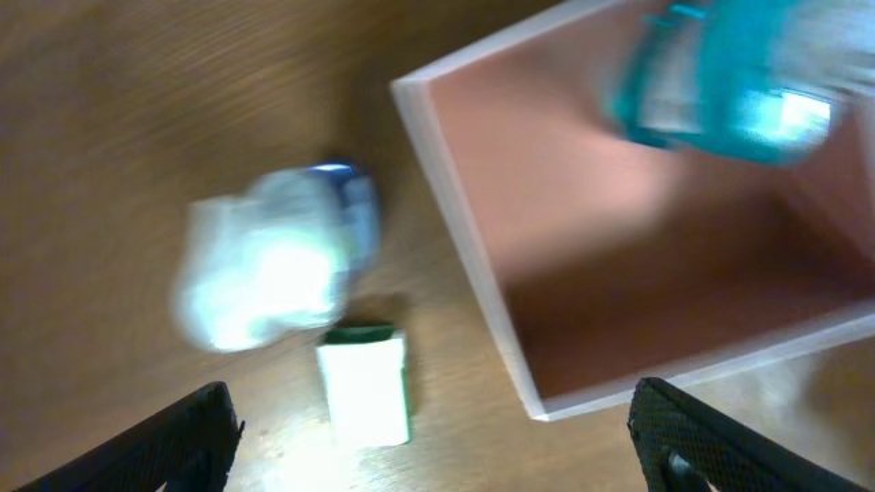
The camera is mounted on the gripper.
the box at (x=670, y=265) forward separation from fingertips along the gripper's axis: 8 in.
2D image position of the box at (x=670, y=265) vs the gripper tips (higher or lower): Higher.
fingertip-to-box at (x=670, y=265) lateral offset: Right: 6 in.
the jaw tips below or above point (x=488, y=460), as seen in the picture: Above.
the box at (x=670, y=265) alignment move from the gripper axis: Right: 6 in, down: 3 in.
